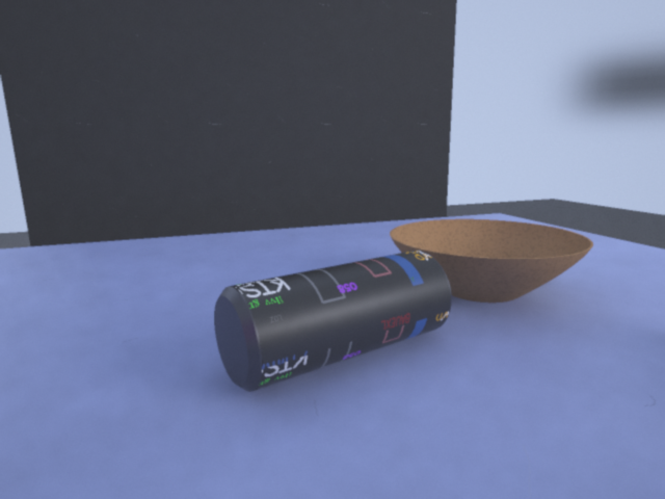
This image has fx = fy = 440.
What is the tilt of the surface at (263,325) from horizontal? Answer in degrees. 59 deg
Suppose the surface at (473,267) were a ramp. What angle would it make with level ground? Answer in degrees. 53 deg
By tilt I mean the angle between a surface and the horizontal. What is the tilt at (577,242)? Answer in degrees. 58 deg
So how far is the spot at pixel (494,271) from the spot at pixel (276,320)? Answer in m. 0.162 m
